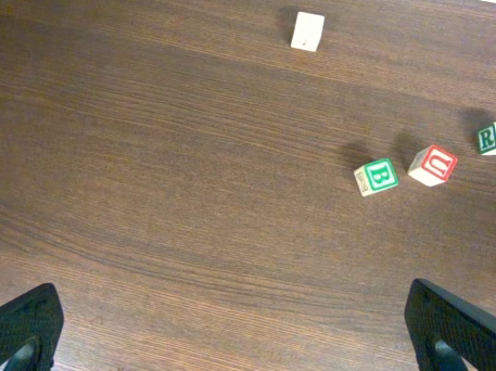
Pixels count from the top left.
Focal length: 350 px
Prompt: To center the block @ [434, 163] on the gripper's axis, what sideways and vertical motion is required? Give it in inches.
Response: right by 8.2, down by 3.1

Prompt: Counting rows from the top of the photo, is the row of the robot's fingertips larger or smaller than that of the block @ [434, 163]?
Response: larger

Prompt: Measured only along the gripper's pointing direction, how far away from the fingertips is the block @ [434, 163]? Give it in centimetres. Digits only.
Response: 26.8

